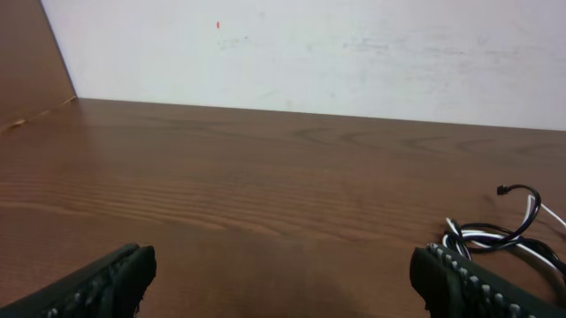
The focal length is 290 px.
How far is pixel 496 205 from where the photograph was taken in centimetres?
37.4

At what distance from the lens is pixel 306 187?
0.396 meters

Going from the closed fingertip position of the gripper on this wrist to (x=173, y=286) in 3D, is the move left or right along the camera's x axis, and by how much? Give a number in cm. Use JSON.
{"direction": "left", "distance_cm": 10.2}

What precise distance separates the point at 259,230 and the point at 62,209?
0.796 ft

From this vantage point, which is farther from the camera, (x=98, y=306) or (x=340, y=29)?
(x=340, y=29)

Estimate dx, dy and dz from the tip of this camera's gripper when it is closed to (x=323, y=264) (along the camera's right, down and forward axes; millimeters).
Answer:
(39, 73, 195)

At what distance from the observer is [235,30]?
0.538 metres

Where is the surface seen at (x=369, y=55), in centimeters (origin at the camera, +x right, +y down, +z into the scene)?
(15.8, -19.6, 53.7)

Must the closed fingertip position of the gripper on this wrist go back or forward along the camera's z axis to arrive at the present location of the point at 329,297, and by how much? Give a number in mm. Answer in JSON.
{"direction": "forward", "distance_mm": 165}

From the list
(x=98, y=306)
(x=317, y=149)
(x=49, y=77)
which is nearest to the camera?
(x=98, y=306)

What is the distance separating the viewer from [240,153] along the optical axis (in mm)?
466

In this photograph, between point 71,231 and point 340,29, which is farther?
point 340,29

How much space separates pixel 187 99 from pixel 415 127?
1.573 feet

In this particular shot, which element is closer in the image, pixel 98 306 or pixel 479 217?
pixel 98 306

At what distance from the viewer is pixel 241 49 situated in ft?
1.818

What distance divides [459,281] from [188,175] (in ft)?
1.256

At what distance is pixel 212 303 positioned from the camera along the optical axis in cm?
25.2

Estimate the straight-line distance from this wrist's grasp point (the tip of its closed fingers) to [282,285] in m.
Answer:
0.193

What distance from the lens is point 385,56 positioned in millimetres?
537

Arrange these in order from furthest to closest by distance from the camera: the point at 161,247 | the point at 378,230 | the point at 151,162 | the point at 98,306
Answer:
the point at 151,162, the point at 378,230, the point at 161,247, the point at 98,306

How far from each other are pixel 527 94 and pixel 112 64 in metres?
0.836

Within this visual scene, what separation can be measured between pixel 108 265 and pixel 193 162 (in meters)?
0.377

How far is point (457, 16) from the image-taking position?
0.492 metres

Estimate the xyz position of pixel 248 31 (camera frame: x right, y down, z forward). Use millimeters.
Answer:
(-68, -240, 537)

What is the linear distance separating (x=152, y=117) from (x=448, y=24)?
1.899ft

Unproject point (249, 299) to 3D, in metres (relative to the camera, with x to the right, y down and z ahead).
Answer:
(-0.032, 0.126, 0.256)

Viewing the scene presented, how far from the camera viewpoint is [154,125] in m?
0.540
